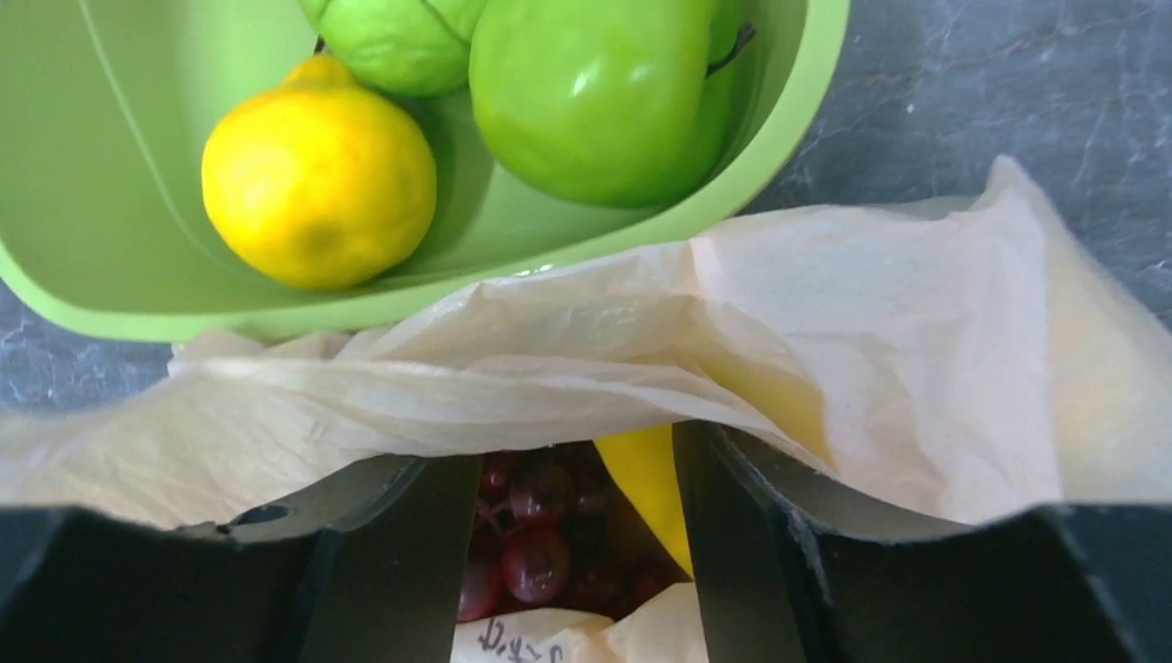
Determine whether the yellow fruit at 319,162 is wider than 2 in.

yep

